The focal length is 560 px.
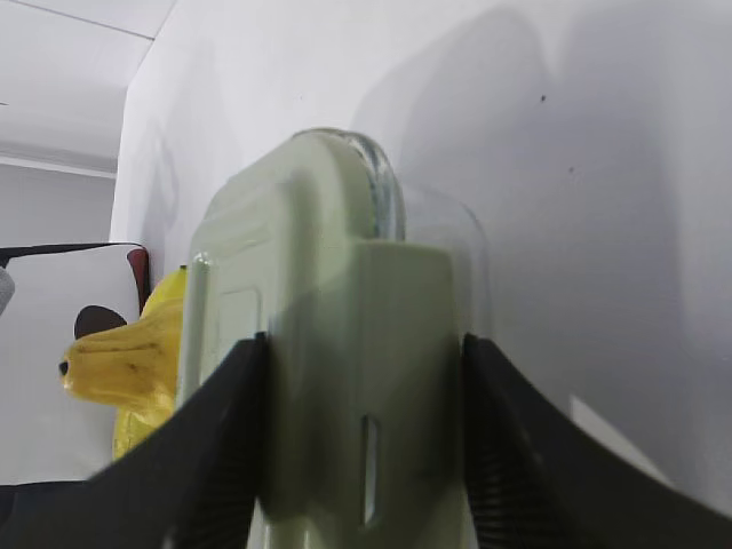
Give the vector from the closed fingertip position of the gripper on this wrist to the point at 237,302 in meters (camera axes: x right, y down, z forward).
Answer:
(-0.031, -0.013, 0.017)

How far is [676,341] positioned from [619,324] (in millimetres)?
12

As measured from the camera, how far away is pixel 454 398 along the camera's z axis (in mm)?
105

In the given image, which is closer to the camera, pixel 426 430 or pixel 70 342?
pixel 426 430

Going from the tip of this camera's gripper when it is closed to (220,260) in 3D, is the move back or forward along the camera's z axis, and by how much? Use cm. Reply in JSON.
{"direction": "forward", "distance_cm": 3.4}

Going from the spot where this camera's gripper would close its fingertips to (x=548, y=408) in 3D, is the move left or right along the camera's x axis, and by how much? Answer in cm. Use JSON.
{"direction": "right", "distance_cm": 2.9}

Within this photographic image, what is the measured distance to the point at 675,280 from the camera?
0.104 m

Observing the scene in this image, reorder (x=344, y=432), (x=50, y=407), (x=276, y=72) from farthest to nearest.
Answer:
1. (x=50, y=407)
2. (x=276, y=72)
3. (x=344, y=432)

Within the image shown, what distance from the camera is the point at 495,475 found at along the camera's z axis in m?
0.087

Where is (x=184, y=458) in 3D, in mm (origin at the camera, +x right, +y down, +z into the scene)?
(-24, 27, 74)

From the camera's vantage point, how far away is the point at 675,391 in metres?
0.102

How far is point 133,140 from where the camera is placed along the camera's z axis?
75.0cm

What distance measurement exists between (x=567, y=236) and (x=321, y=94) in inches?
6.15

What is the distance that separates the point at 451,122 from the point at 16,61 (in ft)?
2.763

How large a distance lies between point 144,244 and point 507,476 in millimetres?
581

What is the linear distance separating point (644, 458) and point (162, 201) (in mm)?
509

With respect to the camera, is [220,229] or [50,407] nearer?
[220,229]

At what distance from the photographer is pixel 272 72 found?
0.311m

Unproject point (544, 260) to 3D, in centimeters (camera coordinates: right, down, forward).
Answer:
(4.1, 0.2, 13.1)

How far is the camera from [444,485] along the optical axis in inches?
3.98

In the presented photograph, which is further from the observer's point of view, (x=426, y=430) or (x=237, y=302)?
(x=237, y=302)

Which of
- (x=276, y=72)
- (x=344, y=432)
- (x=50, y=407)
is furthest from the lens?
(x=50, y=407)

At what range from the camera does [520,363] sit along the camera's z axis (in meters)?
0.135

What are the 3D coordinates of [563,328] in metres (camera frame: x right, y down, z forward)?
(0.043, 0.017, 0.125)

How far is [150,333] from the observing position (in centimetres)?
25.4

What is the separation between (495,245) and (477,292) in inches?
0.54

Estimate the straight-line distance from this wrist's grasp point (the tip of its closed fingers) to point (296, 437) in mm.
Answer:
25
